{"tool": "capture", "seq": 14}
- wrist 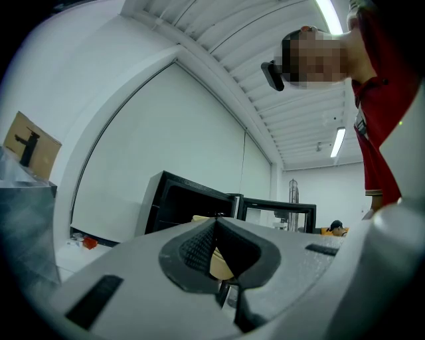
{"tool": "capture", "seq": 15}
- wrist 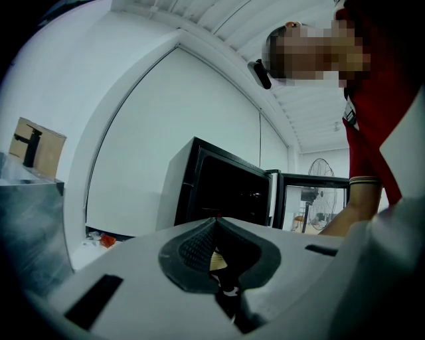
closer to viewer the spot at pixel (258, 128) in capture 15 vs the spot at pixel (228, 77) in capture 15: the spot at pixel (228, 77) in capture 15
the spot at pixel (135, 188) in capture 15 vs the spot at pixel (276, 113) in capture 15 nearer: the spot at pixel (135, 188) in capture 15
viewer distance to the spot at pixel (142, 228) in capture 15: 0.59 metres
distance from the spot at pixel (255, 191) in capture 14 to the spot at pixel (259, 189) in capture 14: 0.21 metres
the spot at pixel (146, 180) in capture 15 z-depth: 0.65 metres
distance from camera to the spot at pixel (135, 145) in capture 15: 0.61 metres
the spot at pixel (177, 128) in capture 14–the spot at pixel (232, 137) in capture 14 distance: 1.04 metres
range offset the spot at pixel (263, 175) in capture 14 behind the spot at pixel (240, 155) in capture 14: 0.79 metres
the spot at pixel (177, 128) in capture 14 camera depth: 1.01 metres
